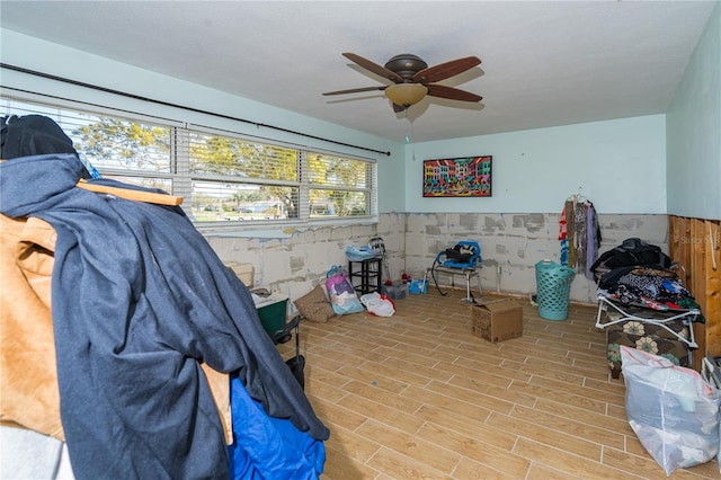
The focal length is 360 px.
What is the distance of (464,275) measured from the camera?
18.5 ft

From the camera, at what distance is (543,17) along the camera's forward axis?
7.02 ft

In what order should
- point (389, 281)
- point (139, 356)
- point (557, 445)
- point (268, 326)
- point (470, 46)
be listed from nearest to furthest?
1. point (139, 356)
2. point (557, 445)
3. point (470, 46)
4. point (268, 326)
5. point (389, 281)

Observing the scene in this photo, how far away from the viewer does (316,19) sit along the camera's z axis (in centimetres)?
215

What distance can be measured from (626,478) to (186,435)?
217 cm

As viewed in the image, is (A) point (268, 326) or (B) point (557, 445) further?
(A) point (268, 326)

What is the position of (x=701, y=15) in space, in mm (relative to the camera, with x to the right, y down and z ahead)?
(2007, -1324, 2113)

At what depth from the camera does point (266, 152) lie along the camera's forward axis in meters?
4.02

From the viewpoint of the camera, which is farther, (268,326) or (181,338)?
(268,326)

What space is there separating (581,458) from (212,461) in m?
2.09

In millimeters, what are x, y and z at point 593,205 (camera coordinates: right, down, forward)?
(3039, -449, 4688)

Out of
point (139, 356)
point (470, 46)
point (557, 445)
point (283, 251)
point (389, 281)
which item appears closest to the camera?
point (139, 356)

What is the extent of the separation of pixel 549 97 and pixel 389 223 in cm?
296

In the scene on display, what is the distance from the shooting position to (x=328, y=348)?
11.4 ft

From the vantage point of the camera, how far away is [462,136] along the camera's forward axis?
18.3 ft

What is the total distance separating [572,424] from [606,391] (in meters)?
0.60

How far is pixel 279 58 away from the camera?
270 cm

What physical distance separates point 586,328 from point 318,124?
395 centimetres

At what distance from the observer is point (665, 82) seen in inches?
126

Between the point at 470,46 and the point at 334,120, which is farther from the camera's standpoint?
the point at 334,120

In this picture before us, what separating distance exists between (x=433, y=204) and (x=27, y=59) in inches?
198

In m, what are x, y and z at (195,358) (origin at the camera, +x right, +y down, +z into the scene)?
(-0.32, 0.23, 0.70)

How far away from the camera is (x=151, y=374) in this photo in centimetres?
62
